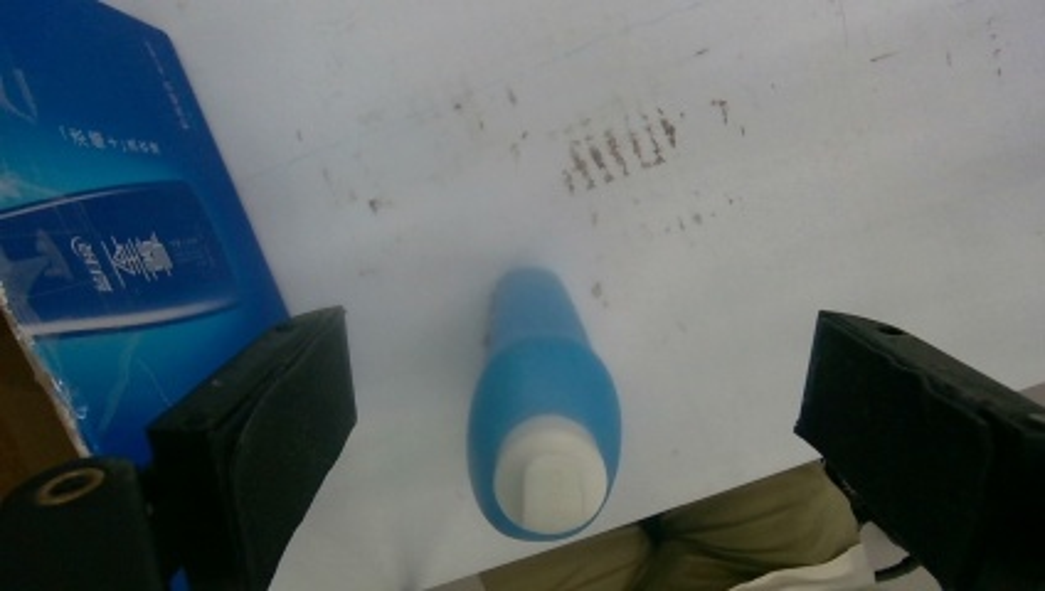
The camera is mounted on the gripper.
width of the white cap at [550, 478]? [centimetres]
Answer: 3.1 centimetres
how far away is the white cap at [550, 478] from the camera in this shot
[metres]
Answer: 0.148 metres
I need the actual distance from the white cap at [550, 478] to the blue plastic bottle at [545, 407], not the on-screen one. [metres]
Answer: 0.022 metres
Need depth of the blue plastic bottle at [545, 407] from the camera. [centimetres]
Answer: 16.2 centimetres
